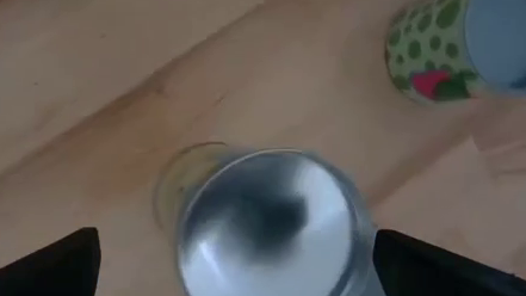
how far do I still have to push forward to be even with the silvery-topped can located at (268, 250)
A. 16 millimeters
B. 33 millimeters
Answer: A.
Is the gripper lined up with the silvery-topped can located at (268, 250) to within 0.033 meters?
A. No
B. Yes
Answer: B.
